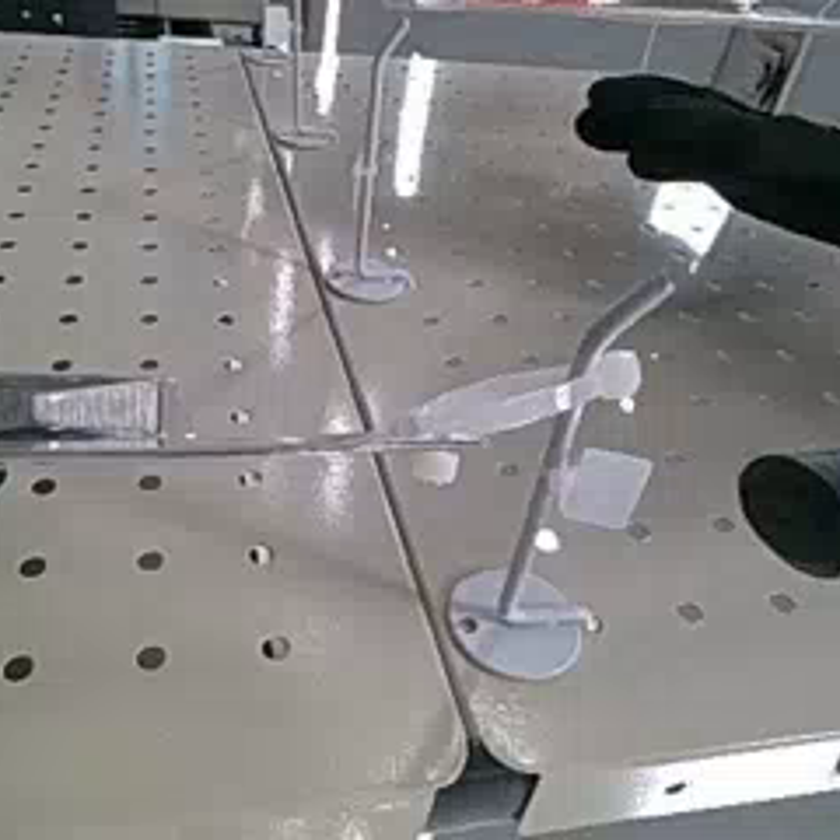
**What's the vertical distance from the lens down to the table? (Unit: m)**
0.155 m

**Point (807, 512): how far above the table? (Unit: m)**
0.070 m

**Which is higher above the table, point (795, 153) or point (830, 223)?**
point (795, 153)

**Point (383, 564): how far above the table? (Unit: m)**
0.000 m

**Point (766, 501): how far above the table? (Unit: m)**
0.067 m

